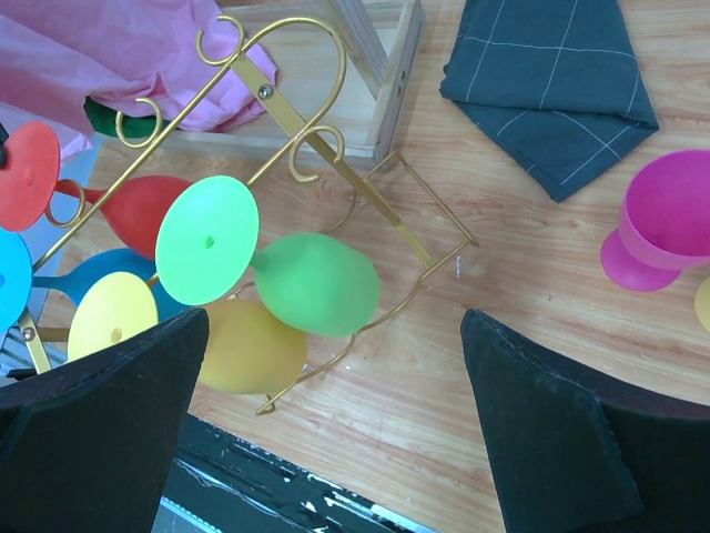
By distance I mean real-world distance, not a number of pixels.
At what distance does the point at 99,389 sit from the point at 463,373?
0.456 meters

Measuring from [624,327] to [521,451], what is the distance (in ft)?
1.381

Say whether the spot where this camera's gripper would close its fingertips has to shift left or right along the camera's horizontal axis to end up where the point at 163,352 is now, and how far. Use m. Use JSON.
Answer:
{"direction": "left", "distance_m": 0.044}

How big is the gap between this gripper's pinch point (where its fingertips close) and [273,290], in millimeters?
157

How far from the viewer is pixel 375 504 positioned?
0.499m

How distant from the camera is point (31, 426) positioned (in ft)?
0.224

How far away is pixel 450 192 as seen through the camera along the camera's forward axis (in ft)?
1.792

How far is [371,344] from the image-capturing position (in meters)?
0.544

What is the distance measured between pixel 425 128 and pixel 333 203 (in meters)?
0.161

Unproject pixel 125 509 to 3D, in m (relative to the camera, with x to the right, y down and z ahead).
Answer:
(-0.051, 0.056, 0.097)

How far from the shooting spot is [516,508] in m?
0.103

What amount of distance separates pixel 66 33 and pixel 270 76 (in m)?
0.279

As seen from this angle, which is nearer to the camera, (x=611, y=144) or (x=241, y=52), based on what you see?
(x=241, y=52)

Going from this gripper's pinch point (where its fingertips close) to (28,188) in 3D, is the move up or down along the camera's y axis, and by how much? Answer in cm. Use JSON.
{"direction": "up", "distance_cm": 6.8}

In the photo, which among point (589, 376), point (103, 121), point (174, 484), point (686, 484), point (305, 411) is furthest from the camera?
point (103, 121)

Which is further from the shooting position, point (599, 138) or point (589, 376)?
point (599, 138)

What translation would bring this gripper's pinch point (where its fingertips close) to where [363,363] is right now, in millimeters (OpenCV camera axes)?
(21, 106, 393)

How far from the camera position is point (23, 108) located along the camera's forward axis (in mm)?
503

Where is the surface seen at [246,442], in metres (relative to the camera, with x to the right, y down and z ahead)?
(-0.141, 0.241, 0.579)

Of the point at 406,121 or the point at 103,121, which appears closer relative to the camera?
the point at 406,121

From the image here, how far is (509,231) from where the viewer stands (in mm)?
508

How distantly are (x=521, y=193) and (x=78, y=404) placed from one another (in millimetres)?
513

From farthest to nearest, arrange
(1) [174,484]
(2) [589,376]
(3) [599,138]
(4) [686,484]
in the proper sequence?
(1) [174,484] → (3) [599,138] → (2) [589,376] → (4) [686,484]

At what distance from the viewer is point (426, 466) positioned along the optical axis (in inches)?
19.17

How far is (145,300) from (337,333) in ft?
0.516

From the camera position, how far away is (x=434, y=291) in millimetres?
528

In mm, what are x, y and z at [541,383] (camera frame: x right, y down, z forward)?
(39, 25, 89)
